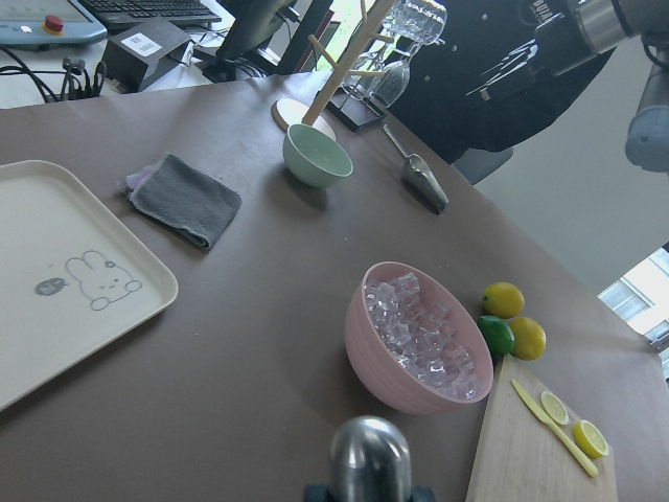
(1) Estimate the distance from the camera to the surface at x=167, y=212. A rough figure will do.
Solution: 23in
(2) Checking: how far is the surface at x=484, y=388 from my camera right now? A rough figure will do.
Solution: 22in
(3) Hey, which is nearer the camera, the surface at x=352, y=182 or the surface at x=404, y=131?
Solution: The surface at x=352, y=182
(4) What is the distance between the camera and the surface at x=131, y=474? A rough figure will do.
Solution: 15in
(5) Work out how far the surface at x=384, y=448 is from the camera's viewpoint. A rough figure will do.
Solution: 6in
(6) Please compute the straight-line distance between the surface at x=384, y=448 and the surface at x=167, y=212. A rough figure will do.
Solution: 19in
(7) How far off is the surface at x=131, y=474 from the surface at x=352, y=182? A rough figure will do.
Solution: 27in
